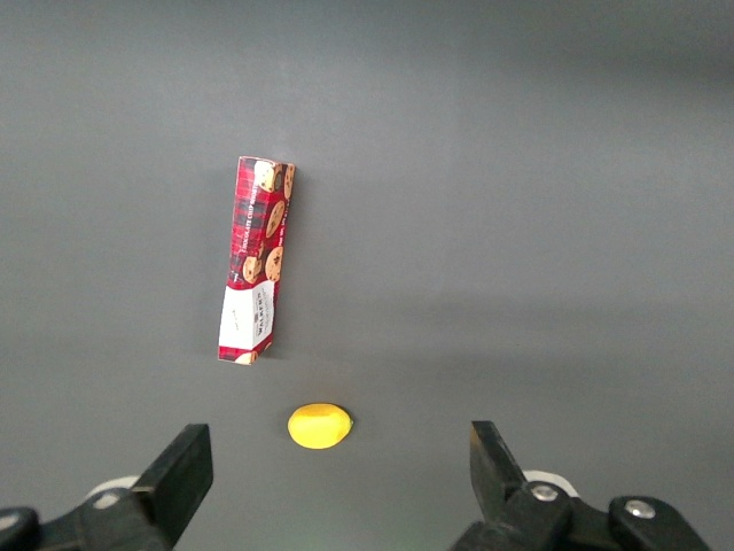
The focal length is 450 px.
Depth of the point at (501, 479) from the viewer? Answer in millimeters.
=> 107 mm
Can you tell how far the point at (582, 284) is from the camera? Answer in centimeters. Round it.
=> 57 cm
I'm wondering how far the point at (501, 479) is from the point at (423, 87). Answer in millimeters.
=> 497 mm
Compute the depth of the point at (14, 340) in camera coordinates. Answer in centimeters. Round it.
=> 58 cm
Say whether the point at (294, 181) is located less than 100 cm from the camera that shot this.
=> Yes
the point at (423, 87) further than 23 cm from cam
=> Yes
